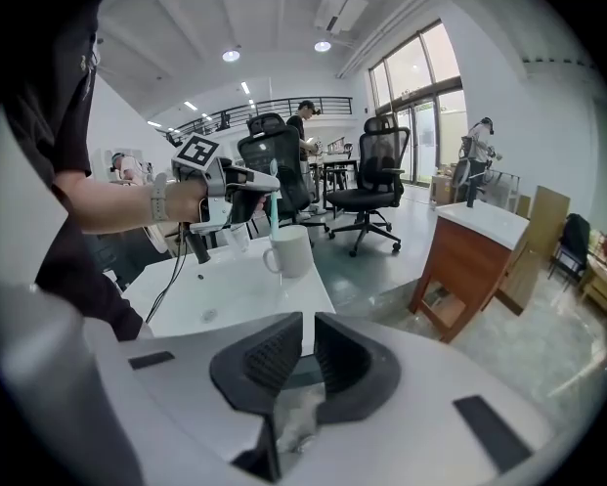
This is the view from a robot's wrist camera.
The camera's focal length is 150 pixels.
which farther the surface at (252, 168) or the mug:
The surface at (252, 168)
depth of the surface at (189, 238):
40.1 cm
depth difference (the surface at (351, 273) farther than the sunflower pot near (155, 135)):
Not found
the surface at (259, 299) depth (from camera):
41.5 cm
